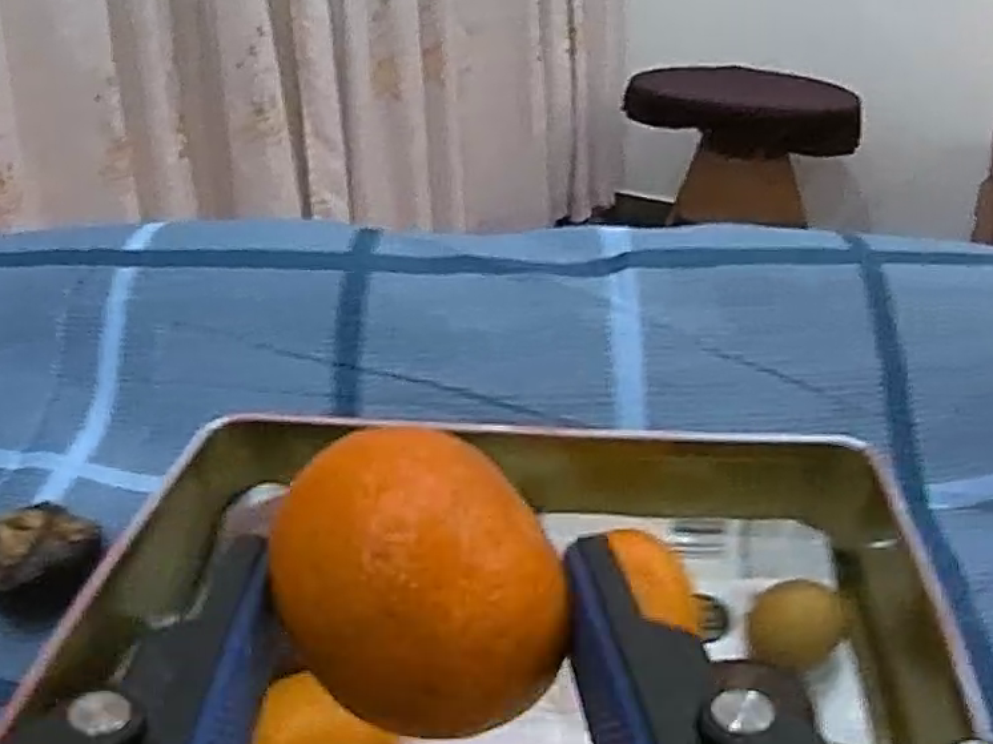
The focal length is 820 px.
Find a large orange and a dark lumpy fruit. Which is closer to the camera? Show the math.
Large orange: at (421, 600), depth: about 9.7 cm
Dark lumpy fruit: at (41, 541), depth: about 23.1 cm
Compare the depths: 9.7 < 23.1
Answer: large orange
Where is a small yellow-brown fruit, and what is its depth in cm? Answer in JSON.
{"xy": [796, 624], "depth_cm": 18.5}
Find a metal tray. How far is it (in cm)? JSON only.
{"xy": [521, 441], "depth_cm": 23.5}
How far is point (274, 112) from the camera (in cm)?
137.1
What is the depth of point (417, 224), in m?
1.866
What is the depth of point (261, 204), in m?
1.438
